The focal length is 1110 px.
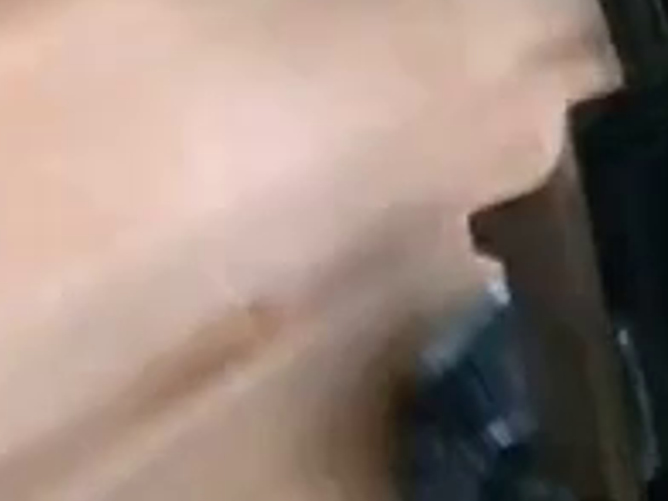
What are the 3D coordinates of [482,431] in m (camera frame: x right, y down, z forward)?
(0.046, 0.056, 0.345)

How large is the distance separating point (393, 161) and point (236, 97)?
63mm

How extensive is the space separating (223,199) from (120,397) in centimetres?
6.5

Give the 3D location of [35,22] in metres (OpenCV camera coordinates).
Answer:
(-0.068, -0.053, 0.298)

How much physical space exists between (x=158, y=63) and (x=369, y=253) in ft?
0.280

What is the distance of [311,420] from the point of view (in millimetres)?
330

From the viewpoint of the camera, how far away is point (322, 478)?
32.8cm

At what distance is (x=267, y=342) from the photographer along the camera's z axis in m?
0.325

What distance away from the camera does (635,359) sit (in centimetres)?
13.0

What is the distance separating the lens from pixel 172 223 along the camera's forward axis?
31.2cm

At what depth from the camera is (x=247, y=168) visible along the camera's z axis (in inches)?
13.12

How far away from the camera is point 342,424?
33.8 centimetres

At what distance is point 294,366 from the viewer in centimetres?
33.1

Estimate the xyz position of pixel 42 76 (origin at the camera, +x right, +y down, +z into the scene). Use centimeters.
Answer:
(-6.6, -4.0, 29.5)

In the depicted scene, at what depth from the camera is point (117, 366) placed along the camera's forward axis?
0.954ft

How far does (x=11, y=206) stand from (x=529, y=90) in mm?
228

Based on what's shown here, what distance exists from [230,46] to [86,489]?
133mm
